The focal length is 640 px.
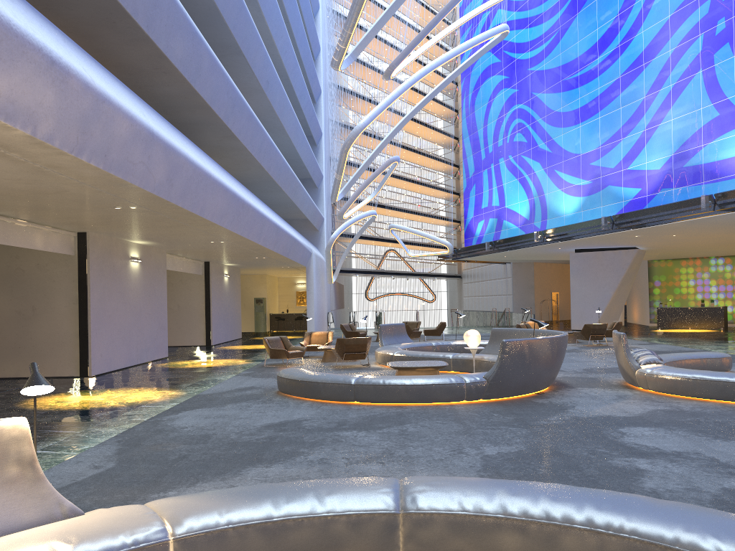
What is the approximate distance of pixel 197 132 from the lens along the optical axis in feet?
61.4

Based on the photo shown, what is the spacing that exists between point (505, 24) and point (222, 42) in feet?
40.3

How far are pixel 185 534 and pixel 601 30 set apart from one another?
94.8ft

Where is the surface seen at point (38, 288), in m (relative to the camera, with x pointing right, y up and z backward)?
(-7.81, 0.20, -15.10)

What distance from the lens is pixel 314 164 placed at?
3415 cm

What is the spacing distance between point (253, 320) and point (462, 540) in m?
35.4

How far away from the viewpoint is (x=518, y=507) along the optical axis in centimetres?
377

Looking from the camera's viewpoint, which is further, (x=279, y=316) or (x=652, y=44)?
(x=279, y=316)

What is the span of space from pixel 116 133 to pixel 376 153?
20041mm

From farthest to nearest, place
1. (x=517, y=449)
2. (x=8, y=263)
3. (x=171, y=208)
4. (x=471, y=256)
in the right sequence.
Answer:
(x=471, y=256)
(x=8, y=263)
(x=171, y=208)
(x=517, y=449)

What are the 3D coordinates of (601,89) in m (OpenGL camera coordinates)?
(9.99, 8.86, -27.11)

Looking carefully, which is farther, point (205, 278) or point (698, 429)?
point (205, 278)

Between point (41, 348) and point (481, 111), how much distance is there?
98.0ft

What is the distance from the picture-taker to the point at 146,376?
1498 cm

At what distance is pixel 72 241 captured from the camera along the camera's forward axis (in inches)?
590

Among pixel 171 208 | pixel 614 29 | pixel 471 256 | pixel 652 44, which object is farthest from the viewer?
pixel 471 256

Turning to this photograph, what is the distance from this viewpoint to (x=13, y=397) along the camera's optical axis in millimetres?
11874

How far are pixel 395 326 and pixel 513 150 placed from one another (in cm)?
1950

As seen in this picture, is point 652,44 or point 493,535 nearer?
point 493,535

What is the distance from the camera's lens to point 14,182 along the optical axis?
914 cm

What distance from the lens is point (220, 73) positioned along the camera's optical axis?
13704 mm

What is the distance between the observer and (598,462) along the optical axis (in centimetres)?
624

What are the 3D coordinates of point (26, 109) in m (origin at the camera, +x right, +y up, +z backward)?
(-3.46, 1.91, -6.46)
